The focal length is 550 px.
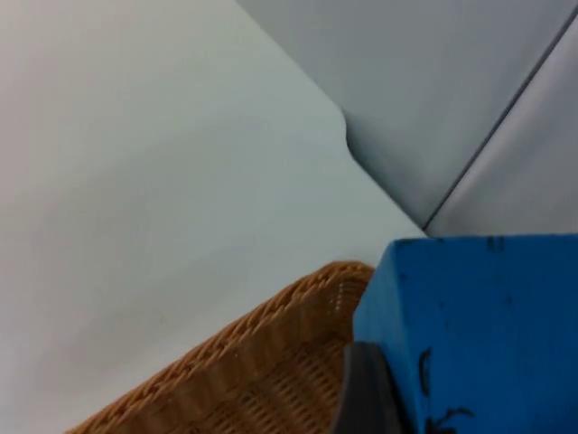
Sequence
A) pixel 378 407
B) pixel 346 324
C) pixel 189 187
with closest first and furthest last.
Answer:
pixel 378 407 → pixel 346 324 → pixel 189 187

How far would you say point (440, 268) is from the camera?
0.095 metres

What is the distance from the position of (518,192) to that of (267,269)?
0.664ft

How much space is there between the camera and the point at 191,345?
1.383 ft

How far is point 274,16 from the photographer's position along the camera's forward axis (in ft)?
1.825

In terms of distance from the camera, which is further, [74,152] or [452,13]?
[74,152]

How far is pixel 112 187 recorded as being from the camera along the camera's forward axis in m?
0.480

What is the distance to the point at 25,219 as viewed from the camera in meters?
0.458

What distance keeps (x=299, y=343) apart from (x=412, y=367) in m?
0.318

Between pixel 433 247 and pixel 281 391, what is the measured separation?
0.326 metres

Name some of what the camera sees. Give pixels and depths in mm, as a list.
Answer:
- blue cube (479, 316): 93 mm

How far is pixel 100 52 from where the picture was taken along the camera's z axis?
1.803 ft

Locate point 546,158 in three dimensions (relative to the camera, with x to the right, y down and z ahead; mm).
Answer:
(173, -50, 371)

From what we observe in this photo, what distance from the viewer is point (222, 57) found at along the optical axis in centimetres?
56.3

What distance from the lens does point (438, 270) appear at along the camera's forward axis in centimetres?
9.5

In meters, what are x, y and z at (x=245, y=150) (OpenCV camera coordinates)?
(-0.040, -0.077, 0.512)

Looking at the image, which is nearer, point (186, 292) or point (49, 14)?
point (186, 292)

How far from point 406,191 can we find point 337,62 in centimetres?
13.6
